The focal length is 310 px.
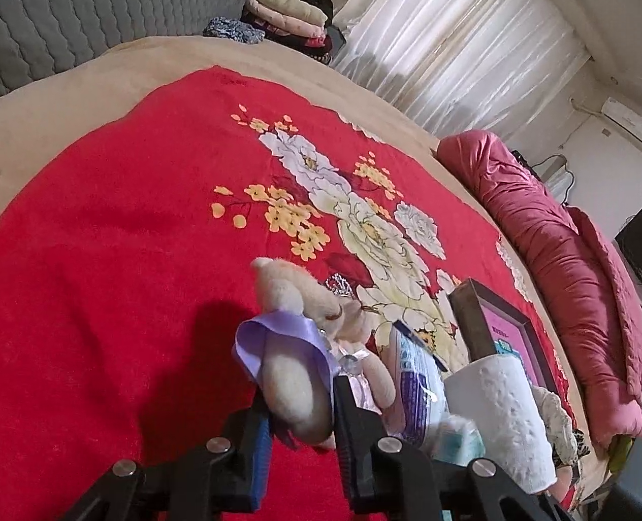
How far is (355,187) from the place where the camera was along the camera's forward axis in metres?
0.456

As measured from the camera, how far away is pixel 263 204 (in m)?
0.284

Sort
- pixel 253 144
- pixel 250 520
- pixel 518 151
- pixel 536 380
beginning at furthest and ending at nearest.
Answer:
pixel 518 151 → pixel 536 380 → pixel 253 144 → pixel 250 520

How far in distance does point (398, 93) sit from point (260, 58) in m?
2.111

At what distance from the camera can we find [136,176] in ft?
0.713

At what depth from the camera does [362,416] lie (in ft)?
0.289

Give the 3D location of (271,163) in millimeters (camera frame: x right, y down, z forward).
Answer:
(-57, -118, 360)

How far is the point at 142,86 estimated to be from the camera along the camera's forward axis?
1.144ft

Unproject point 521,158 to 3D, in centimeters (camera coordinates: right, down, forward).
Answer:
(223.7, -123.2, 285.1)

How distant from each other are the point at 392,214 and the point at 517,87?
124.65 inches

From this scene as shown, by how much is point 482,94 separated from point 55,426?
339.8 centimetres

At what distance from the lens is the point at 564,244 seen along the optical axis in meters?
0.818

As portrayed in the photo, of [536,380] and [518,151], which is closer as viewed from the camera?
[536,380]

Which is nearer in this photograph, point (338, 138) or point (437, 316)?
point (437, 316)

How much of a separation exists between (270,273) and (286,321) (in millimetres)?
42

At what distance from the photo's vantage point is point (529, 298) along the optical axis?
0.677m

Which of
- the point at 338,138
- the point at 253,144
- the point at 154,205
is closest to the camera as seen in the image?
the point at 154,205

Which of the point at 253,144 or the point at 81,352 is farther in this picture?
the point at 253,144

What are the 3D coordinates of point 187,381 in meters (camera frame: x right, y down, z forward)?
(-0.070, 0.062, 0.143)

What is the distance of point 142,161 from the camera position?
0.764ft

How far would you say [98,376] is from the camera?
0.377 feet

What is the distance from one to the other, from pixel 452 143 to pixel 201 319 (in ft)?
4.147

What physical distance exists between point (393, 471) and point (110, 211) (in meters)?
0.226
